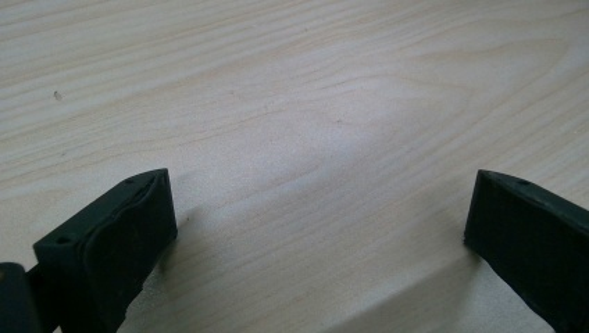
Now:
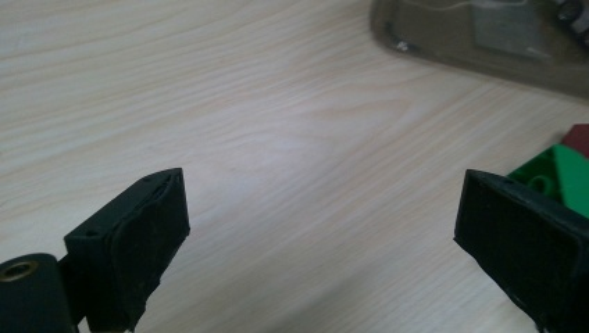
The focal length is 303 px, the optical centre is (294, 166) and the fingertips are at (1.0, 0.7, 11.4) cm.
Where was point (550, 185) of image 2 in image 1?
out of view
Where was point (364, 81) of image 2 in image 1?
[501, 16]
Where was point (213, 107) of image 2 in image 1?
[306, 46]
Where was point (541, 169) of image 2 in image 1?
out of view
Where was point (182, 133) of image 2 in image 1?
[270, 76]
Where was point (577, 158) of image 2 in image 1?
out of view
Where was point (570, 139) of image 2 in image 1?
out of view
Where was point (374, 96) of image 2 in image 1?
[517, 34]
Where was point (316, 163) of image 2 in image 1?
[448, 117]
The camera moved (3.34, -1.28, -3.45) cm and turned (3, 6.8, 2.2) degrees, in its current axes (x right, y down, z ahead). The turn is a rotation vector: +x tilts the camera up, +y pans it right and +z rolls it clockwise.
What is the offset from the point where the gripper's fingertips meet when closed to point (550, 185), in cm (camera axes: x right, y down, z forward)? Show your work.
In image 1: out of view, so can't triangulate
Depth ≈ 13.2 cm
Right of the camera ≈ 11.3 cm
Down from the camera ≈ 0.8 cm
Offset = (right, down, depth) - fingertips = (11.3, 0.8, 13.2) - (1.0, 0.7, 11.4) = (10.3, 0.1, 1.8) cm
Would closing now pinch that exact spot? no
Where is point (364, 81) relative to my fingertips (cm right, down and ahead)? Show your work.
In image 1: (501, 16)
Lens distortion: small
With the camera's turn undone = (501, 16) rotated by (-3, -6.8, -2.2) degrees = (443, 38)
Disparity in x = 443 - 364 = 79 px
Pixels from centre = 443 - 294 = 149 px
Depth = (focal length · move right - pixels from centre · move ahead) / disparity = (303 · 3.34 - 149 · (-3.45)) / 79 = (1012.02 - (-514.05)) / 79 = 1526.07 / 79 = 19.3 cm
Right of the camera = (x - centre x) · depth / focal length = (364 - 294) · 19.3 / 303 = 4.5 cm
Down from the camera = (y - centre y) · depth / focal length = (81 - 166) · 19.3 / 303 = -5.4 cm
Offset = (right, down, depth) - fingertips = (4.5, -5.4, 19.3) - (1.0, 0.7, 11.4) = (3.5, -6.1, 7.9) cm
Would closing now pinch that exact spot? no
